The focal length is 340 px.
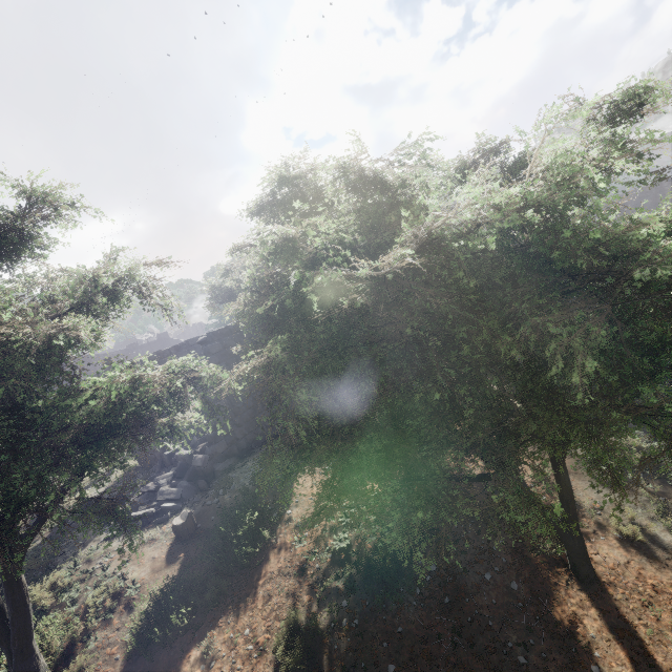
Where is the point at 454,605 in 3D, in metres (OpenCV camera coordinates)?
(2.07, 4.72, 5.89)

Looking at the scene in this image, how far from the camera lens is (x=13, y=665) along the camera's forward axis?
5.94 meters

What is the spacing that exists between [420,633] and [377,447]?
138 inches

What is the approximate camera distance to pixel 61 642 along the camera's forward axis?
701cm

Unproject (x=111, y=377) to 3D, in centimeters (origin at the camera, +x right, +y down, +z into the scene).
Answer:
(-263, 49, 395)

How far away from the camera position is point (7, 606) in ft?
19.0

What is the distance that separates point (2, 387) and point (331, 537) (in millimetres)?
6708

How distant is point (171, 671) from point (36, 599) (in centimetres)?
440

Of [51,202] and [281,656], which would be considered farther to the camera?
[51,202]

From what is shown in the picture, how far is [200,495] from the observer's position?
10867mm

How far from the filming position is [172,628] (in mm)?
6832

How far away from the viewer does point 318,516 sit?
421 centimetres

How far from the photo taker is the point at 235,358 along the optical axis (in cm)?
1305

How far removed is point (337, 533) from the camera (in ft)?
25.5

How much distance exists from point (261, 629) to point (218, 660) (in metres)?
0.84

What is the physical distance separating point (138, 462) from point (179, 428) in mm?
11779

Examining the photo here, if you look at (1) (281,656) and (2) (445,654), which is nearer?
(2) (445,654)

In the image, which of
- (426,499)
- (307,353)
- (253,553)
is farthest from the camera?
(253,553)

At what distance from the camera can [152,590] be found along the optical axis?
746 cm

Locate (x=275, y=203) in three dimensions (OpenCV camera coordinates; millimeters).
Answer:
(-1654, -3638, 9203)

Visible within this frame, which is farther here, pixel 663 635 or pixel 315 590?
pixel 315 590

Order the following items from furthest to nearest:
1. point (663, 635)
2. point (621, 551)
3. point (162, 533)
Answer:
point (162, 533) → point (621, 551) → point (663, 635)

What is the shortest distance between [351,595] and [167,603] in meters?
3.88
